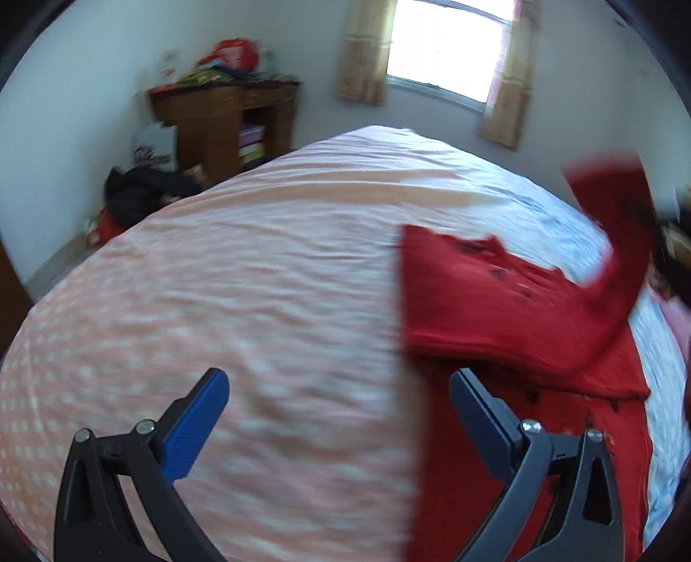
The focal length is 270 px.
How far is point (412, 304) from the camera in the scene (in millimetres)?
192

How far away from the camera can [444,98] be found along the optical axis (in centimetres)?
147.7

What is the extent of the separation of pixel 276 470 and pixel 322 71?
2.378 meters

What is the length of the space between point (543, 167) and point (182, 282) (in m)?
2.391

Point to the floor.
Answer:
(49,277)

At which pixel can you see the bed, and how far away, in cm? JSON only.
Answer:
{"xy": [216, 281], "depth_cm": 18.9}

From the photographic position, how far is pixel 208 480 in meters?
0.095

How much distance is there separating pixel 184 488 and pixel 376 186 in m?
0.375

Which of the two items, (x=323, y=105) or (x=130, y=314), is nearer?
(x=130, y=314)

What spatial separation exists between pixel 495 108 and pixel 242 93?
1.732 m

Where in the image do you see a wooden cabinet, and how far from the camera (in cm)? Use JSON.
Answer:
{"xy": [220, 125], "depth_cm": 115.2}

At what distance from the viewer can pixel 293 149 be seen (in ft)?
6.807

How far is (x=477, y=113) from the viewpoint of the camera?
1.452 m

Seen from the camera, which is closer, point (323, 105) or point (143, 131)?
point (143, 131)

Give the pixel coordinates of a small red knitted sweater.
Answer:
[496, 303]

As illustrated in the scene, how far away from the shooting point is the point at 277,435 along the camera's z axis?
0.399 ft

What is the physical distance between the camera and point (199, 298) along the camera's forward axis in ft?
0.570

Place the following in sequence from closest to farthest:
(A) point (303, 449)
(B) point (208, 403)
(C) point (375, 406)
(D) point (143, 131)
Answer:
(B) point (208, 403) → (A) point (303, 449) → (C) point (375, 406) → (D) point (143, 131)

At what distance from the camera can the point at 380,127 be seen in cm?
104.0

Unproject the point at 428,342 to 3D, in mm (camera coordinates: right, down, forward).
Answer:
(59, 30, 160)

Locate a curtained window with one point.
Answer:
(445, 47)

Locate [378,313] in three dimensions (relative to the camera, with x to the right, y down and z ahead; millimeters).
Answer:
(31, 14, 193)
